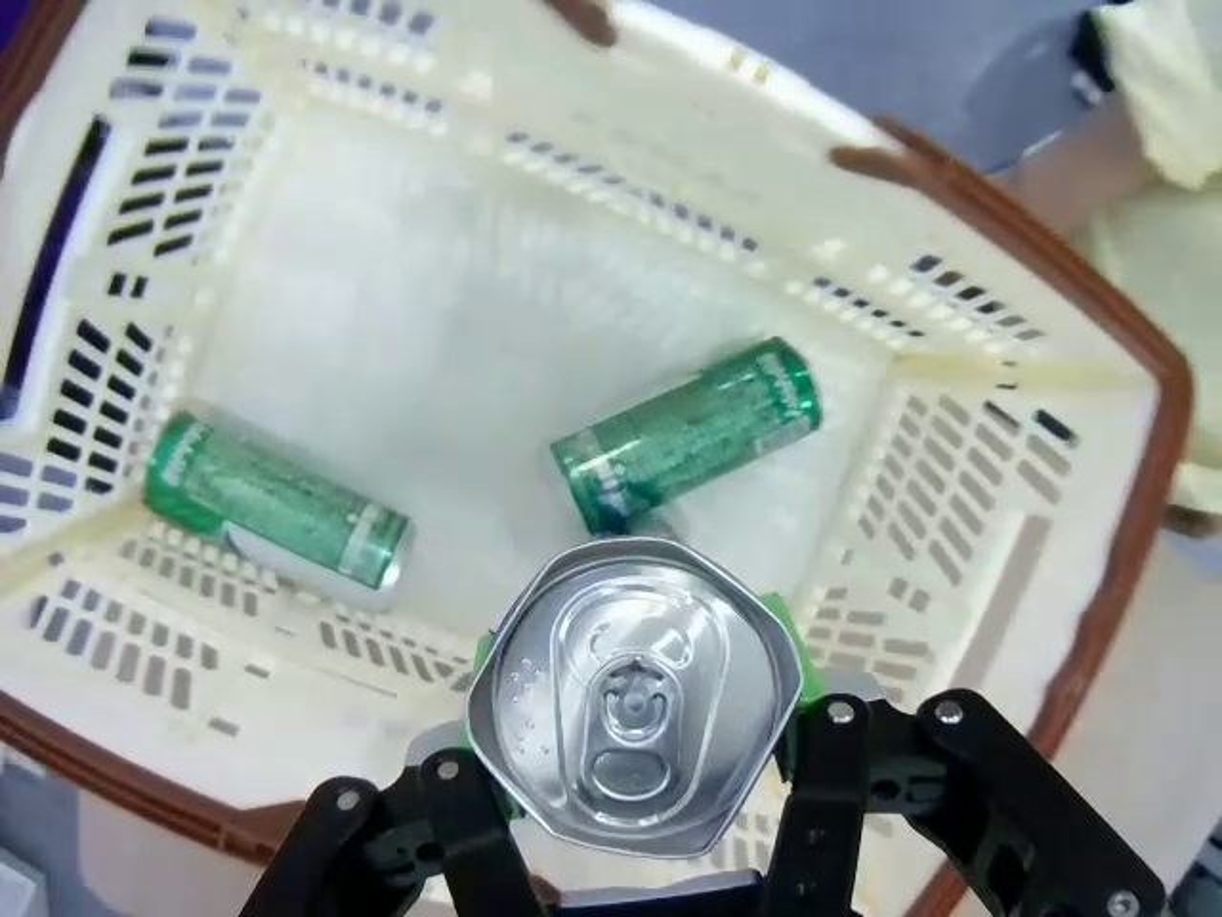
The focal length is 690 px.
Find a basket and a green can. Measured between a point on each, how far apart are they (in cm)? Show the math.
Basket: at (405, 234), depth ~ 32.5 cm
Green can: at (753, 402), depth ~ 32.2 cm
Gap across the image ~ 19.1 cm
Depth gap = 32.5 - 32.2 = 0.3 cm
Distance = sqrt(gap across the image**2 + depth gap**2) = sqrt(19.1**2 + 0.3**2) = 19.1 cm
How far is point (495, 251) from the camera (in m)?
0.334
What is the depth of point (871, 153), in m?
0.163
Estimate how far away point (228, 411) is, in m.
0.324
